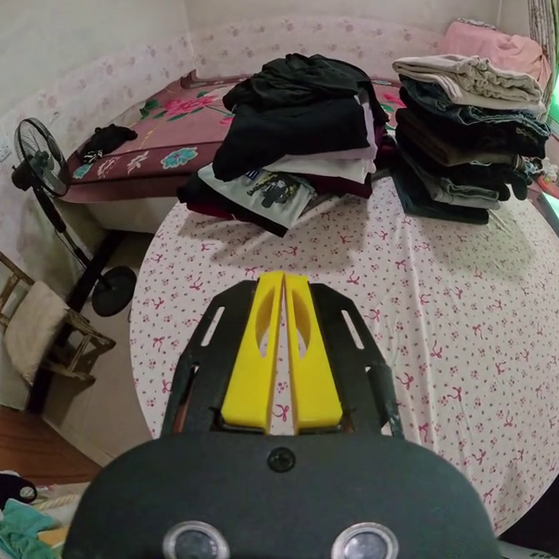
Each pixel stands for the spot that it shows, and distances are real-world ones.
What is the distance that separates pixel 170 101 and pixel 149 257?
75.88 inches

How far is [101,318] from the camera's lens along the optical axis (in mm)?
1285

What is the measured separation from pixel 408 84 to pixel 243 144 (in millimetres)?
478

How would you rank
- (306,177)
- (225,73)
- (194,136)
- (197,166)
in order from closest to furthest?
(306,177), (197,166), (194,136), (225,73)

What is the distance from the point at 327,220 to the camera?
0.528 metres

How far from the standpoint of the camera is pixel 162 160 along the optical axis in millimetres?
911

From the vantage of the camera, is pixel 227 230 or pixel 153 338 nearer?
pixel 153 338

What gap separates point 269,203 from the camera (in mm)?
456

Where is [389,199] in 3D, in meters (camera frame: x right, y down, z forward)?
(0.285, -0.206, 0.554)

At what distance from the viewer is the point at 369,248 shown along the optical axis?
47.5 centimetres

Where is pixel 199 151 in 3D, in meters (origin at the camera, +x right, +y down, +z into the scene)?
(-0.352, -0.554, 0.905)

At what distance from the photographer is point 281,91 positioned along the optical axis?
35.0 cm

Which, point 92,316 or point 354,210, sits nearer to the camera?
point 354,210

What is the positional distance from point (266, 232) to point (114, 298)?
1.339 meters

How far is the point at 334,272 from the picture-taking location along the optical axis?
0.452 metres

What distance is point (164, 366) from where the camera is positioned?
0.377 metres

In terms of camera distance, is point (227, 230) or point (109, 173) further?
point (109, 173)

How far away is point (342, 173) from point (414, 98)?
0.307 m

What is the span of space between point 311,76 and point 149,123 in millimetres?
1540

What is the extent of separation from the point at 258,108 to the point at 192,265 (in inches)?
13.52

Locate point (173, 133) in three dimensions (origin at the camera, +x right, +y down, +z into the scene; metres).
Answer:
(-0.595, -0.804, 1.088)

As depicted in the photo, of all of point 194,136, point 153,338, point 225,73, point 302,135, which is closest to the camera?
point 302,135

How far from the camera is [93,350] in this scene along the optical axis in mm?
1178
